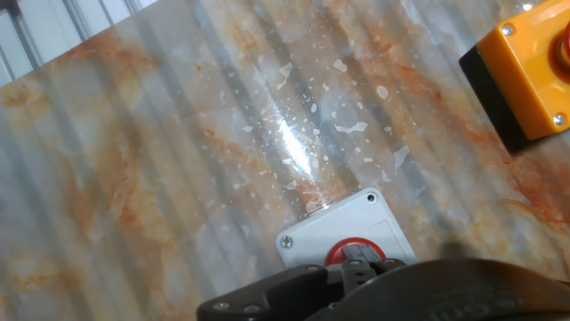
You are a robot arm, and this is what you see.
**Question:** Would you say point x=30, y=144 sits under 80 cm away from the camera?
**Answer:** Yes.

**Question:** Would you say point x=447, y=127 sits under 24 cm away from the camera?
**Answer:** No.

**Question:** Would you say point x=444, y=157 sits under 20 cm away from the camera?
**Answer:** No.

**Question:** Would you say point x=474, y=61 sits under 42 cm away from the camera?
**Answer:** Yes.

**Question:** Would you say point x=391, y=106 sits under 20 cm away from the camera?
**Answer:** No.

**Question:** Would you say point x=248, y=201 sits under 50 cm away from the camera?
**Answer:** Yes.

